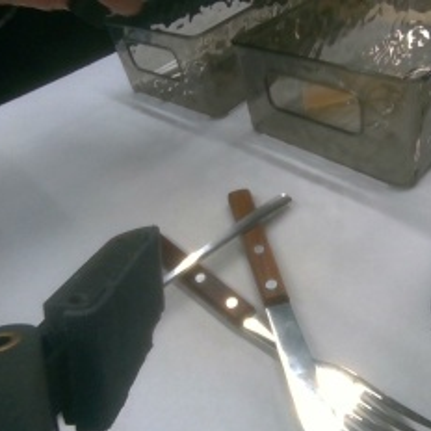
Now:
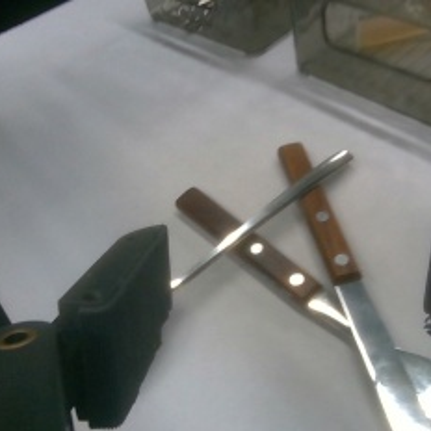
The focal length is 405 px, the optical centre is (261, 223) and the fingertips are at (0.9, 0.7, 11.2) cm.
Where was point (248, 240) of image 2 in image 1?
[194, 271]
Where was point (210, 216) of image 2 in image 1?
[166, 252]
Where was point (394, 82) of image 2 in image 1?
[329, 137]
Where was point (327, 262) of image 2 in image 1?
[260, 288]
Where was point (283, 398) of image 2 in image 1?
[213, 406]
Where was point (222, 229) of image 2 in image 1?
[173, 263]
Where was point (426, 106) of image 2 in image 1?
[356, 156]
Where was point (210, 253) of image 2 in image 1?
[164, 279]
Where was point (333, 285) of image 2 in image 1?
[264, 307]
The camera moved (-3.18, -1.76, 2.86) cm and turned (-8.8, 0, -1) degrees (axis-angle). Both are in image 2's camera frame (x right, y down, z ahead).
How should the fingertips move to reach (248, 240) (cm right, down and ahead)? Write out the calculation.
Same point in image 1: (194, 271)
Lens distortion: small
Corrected for the turn = (194, 271) rotated by (8.8, 0, 1) degrees = (194, 207)
Disparity in x = 194 − 248 = -54 px
Pixels from centre = 194 − 261 = -67 px
Depth = (focal length × move right − pixels from centre × move ahead) / disparity = (405 × (-3.18) − (-67) × 2.86) / (-54) = (-1287.9 − (-191.62)) / (-54) = -1096.28 / (-54) = 20.3 cm
Right of the camera = (x − centre x) × depth / focal length = (248 − 261) × 20.3 / 405 = -0.7 cm
Down from the camera = (y − centre y) × depth / focal length = (240 − 223) × 20.3 / 405 = 0.9 cm
From the fingertips = (right, down, depth) − fingertips = (-0.7, 0.9, 20.3) − (0.9, 0.7, 11.2) = (-1.6, 0.2, 9.1) cm
Between the fingers? no
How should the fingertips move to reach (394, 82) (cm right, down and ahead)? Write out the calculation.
Same point in image 1: (329, 137)
Lens distortion: small
Corrected for the turn = (329, 137) rotated by (8.8, 0, 1) degrees = (334, 71)
Disparity in x = 334 − 394 = -60 px
Pixels from centre = 334 − 261 = 73 px
Depth = (focal length × move right − pixels from centre × move ahead) / disparity = (405 × (-3.18) − 73 × 2.86) / (-60) = (-1287.9 − 208.78) / (-60) = -1496.68 / (-60) = 24.9 cm
Right of the camera = (x − centre x) × depth / focal length = (394 − 261) × 24.9 / 405 = 8.2 cm
Down from the camera = (y − centre y) × depth / focal length = (82 − 223) × 24.9 / 405 = -8.7 cm
From the fingertips = (right, down, depth) − fingertips = (8.2, -8.7, 24.9) − (0.9, 0.7, 11.2) = (7.3, -9.4, 13.7) cm
Between the fingers? no
